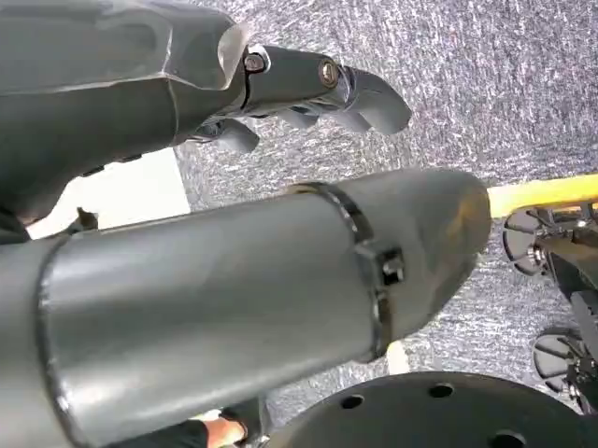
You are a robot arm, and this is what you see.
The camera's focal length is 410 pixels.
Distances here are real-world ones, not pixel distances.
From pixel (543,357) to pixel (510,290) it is 9.5 cm.
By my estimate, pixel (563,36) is 46.7 cm from the camera.
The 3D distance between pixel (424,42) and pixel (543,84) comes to 16.9 cm.
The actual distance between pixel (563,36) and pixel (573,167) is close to 15.2 cm.
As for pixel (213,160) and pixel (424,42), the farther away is pixel (213,160).
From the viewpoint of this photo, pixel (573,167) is 48.5 cm away.
